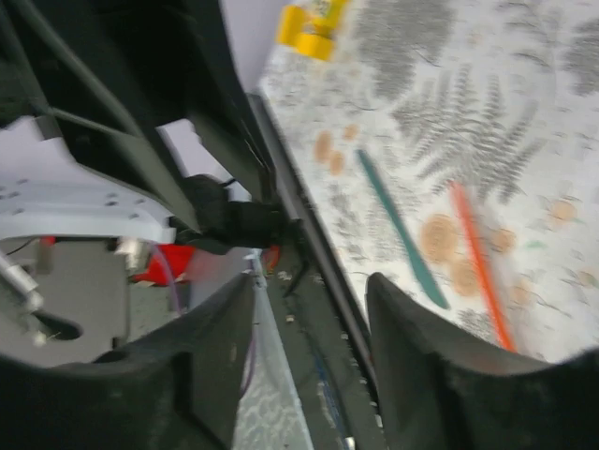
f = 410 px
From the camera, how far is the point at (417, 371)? 75 mm
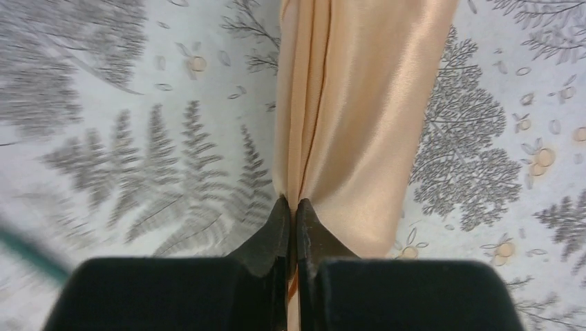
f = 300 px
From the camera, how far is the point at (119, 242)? 172 mm
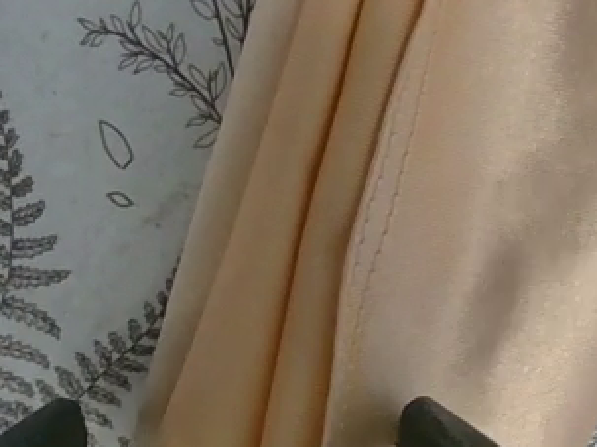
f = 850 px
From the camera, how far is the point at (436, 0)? 138 mm
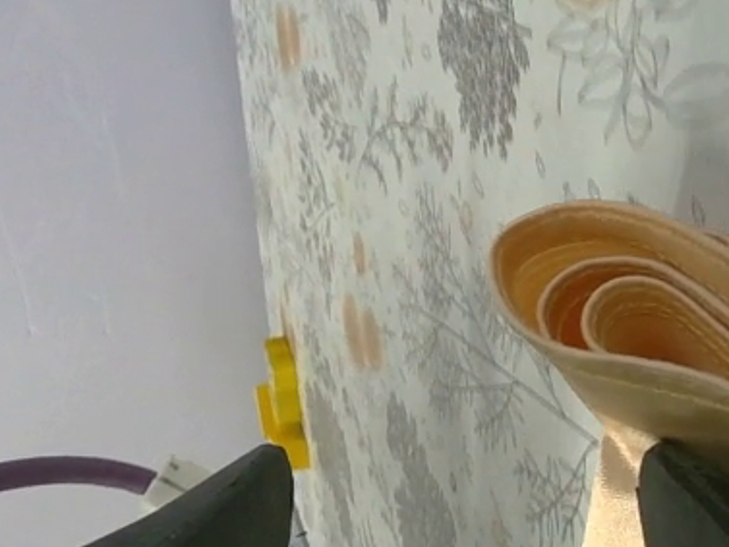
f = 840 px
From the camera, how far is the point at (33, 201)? 782 mm
